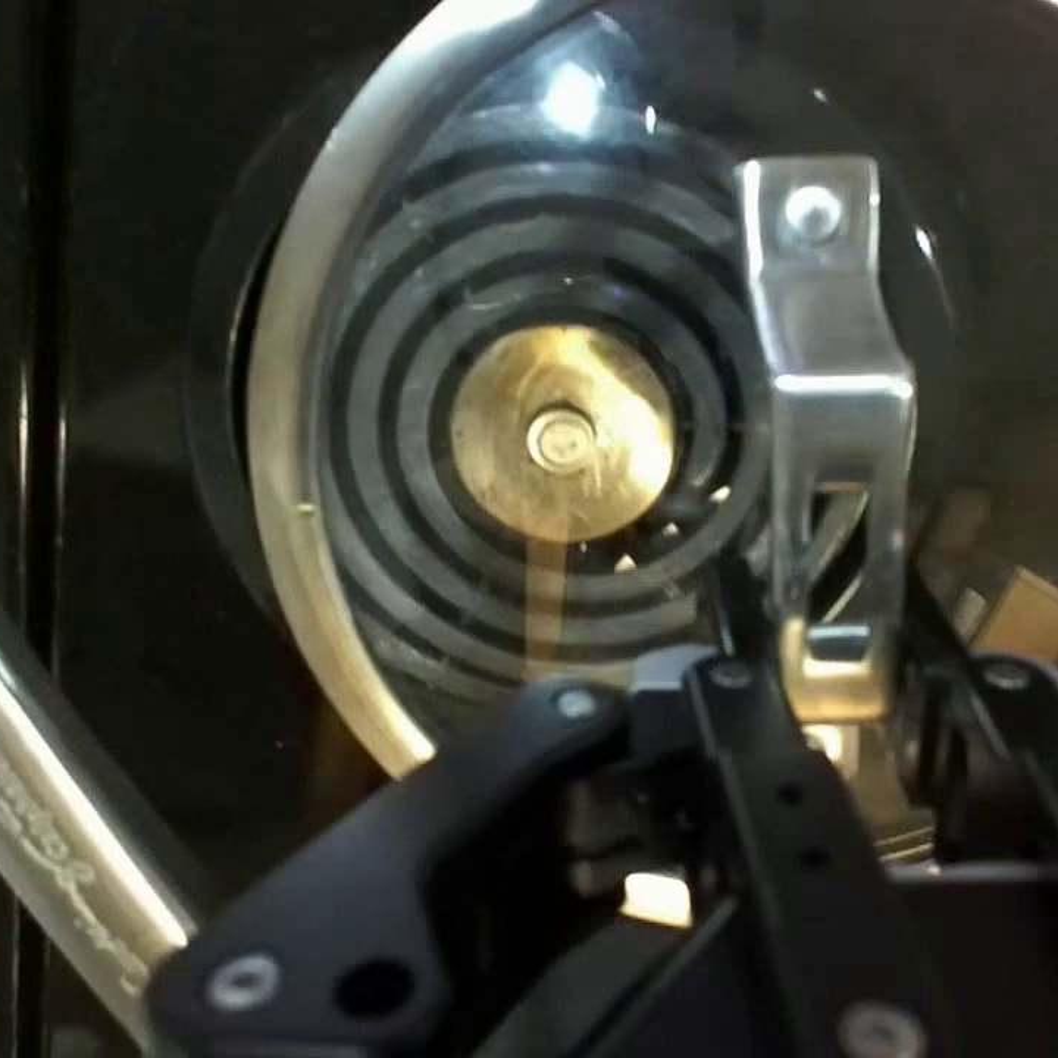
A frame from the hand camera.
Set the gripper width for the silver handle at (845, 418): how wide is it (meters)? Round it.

roughly 0.02 m

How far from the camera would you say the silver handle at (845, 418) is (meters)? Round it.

roughly 0.14 m

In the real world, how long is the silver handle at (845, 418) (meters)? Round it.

roughly 0.08 m

